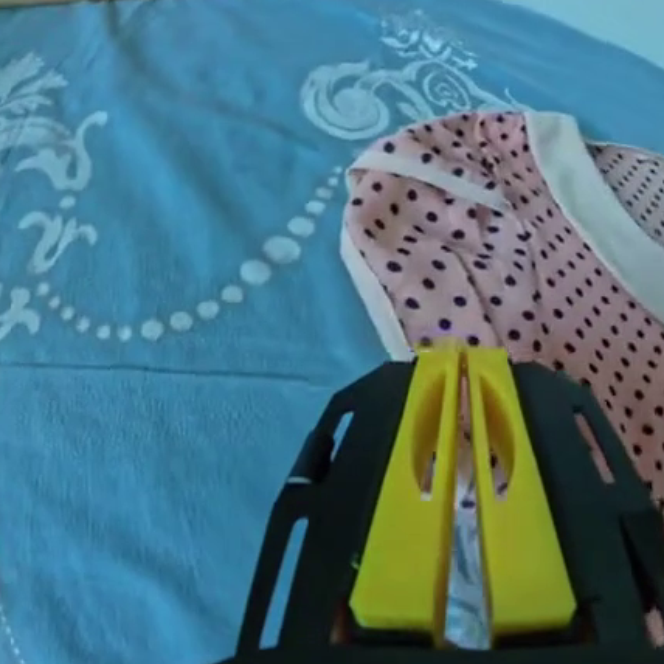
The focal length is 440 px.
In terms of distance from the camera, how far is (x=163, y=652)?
146mm

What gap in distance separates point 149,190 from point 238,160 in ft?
0.186

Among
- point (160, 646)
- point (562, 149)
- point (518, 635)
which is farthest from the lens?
point (562, 149)

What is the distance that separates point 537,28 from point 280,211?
0.466 m

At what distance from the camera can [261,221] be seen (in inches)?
9.75

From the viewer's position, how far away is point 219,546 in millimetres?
169

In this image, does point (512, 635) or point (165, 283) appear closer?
point (512, 635)

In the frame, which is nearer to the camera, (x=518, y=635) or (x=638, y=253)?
(x=518, y=635)

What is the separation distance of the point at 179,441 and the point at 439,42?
0.411 meters

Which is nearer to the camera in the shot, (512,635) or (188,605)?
(512,635)

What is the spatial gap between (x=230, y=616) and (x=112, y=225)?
205 mm

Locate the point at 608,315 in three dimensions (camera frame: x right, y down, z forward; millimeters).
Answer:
(177, -13, 243)

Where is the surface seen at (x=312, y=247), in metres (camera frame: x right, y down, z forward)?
(-0.012, -0.046, 0.243)

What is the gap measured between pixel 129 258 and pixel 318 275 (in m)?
0.103

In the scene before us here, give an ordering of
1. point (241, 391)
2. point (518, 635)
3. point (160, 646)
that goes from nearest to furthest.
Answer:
point (518, 635) → point (160, 646) → point (241, 391)

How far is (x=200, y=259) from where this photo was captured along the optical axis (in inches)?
9.11

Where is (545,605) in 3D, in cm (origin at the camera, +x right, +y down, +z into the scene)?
(3.0, 4.2, 5.3)

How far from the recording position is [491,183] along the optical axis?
0.272 metres

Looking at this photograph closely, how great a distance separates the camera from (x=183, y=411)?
0.194 meters

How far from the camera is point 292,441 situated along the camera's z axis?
7.61 inches

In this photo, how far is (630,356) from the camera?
0.229m

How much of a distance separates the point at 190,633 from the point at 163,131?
28.1cm

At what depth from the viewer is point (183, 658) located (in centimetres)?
14.6
